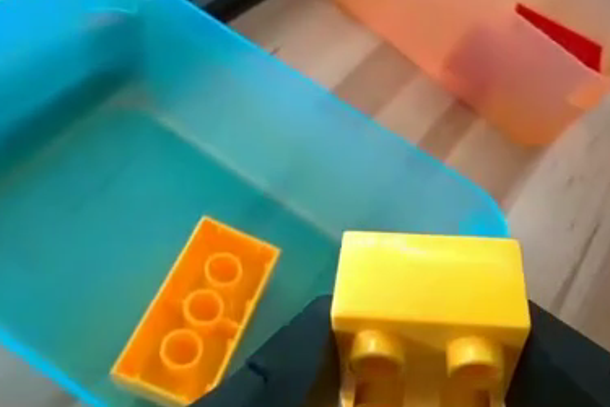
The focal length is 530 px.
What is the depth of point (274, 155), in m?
0.235
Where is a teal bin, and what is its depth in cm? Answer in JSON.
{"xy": [41, 114], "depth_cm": 21.0}
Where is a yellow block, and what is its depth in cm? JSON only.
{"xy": [428, 349], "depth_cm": 8.7}
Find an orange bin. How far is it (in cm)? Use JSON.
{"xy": [500, 25], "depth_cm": 26.2}
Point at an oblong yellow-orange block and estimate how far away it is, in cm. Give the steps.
Location: (199, 323)
Edge pixels: (155, 397), (238, 231)
Apparent span = sqrt((238 - 155)**2 + (397 - 231)**2) = 186 px
Real span ~ 6.5 cm
Depth = focal length * real span / apparent span = 530 * 6.5 / 186 = 18.5 cm
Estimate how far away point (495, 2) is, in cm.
25.6
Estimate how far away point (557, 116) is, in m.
0.279
